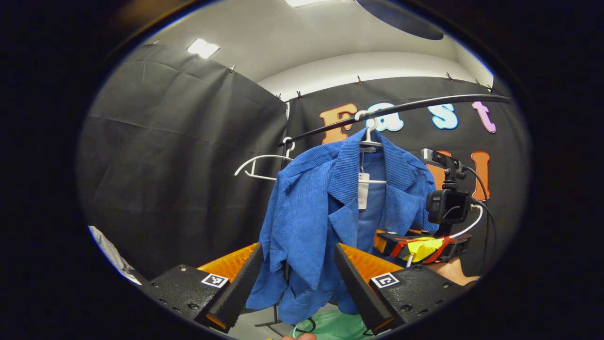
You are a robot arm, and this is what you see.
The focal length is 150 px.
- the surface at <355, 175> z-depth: 260mm
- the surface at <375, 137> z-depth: 304mm
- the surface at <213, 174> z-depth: 665mm
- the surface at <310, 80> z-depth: 1781mm
